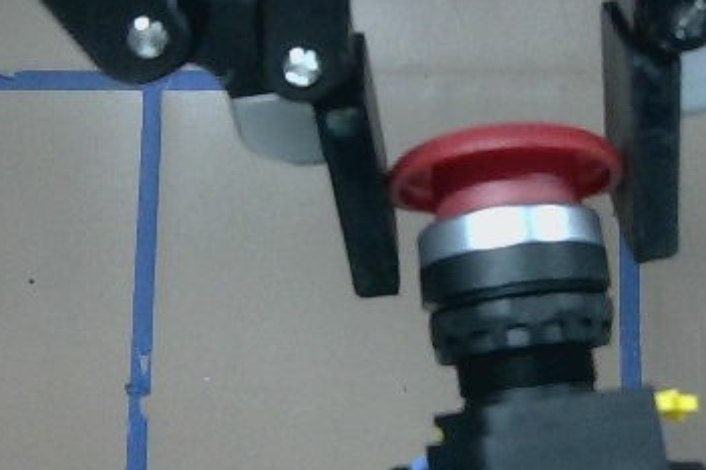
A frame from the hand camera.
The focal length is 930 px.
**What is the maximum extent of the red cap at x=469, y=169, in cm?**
3.8 cm.

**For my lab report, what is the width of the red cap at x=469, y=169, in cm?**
1.3 cm.

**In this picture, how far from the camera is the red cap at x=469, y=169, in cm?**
15.4 cm.

